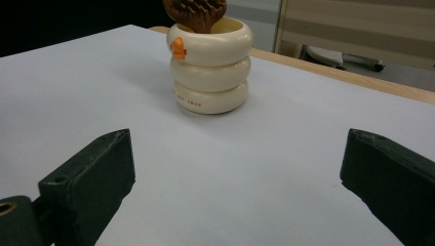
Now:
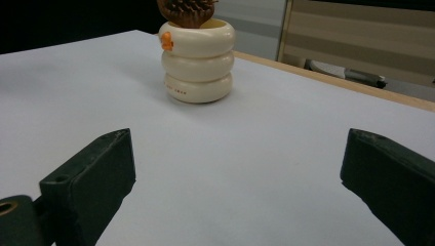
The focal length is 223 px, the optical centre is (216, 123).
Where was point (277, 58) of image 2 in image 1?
[274, 47]
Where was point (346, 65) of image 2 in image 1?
[344, 50]
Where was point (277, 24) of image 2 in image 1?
[274, 9]
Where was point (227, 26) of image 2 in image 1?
[244, 27]
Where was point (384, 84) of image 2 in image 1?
[381, 67]
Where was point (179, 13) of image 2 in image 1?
[188, 14]
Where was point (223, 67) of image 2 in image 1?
[239, 74]
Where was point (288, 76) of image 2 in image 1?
[302, 74]
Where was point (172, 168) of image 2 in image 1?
[197, 199]
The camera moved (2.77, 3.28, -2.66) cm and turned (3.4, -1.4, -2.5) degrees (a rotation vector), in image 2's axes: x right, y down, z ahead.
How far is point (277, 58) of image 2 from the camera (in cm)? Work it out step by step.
In image 1: (274, 47)
Lens distortion: small
With the camera's turn undone = (274, 47) rotated by (-3.4, 1.4, 2.5) degrees = (282, 64)
Disparity in y = 64 - 58 = 6 px, too small to triangulate
Depth by eye ≈ 152.6 cm
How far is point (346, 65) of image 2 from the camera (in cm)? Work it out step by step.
In image 1: (344, 50)
Lens distortion: small
With the camera's turn undone = (344, 50) rotated by (-3.4, 1.4, 2.5) degrees = (352, 69)
Disparity in x = 352 - 346 = 6 px, too small to triangulate
Depth by eye ≈ 129.5 cm
